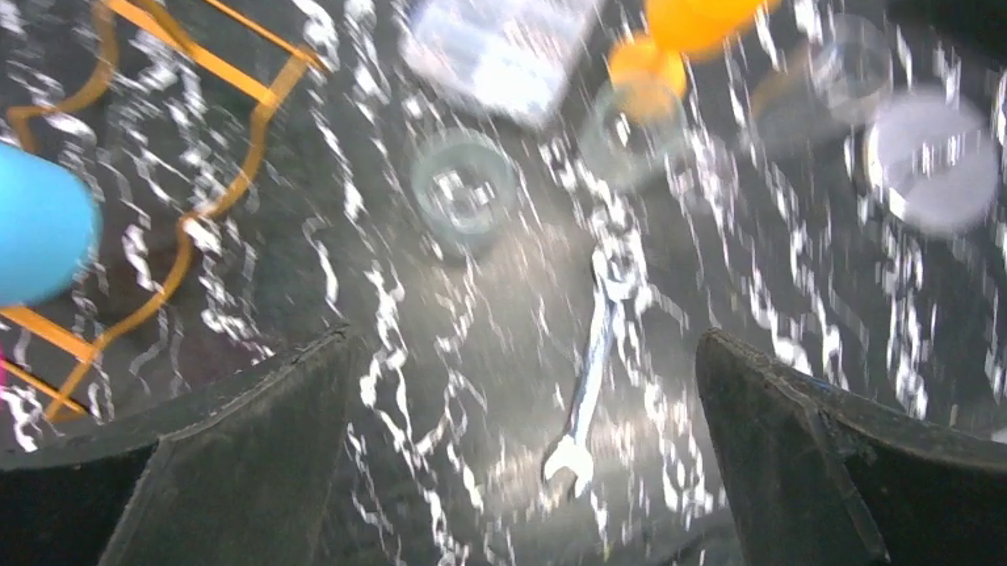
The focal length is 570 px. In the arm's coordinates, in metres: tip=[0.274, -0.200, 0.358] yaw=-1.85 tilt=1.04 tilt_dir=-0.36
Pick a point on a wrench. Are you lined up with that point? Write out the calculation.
Wrench: pixel (616, 280)
Going straight down, the gripper lands at: (475, 355)
Error right in the image ≈ 0.123 m
Error up in the image ≈ 0.067 m
Image right, in the arm's axes = (cos(yaw), sin(yaw)) = (cos(-1.85), sin(-1.85)) = (-0.276, -0.961)
Image up, in the arm's axes = (-sin(yaw), cos(yaw)) = (0.961, -0.276)
Move = error right · image right + error up · image up = 0.123 · (-0.276, -0.961) + 0.067 · (0.961, -0.276) = (0.030, -0.137) m
Goal = tip + move = (0.274, -0.200) + (0.030, -0.137) = (0.304, -0.337) m
Length of the move = √(0.030² + (-0.137)²) = 0.140 m
Lined up (within 0.02 m)? 0.140 ≥ 0.02, so no
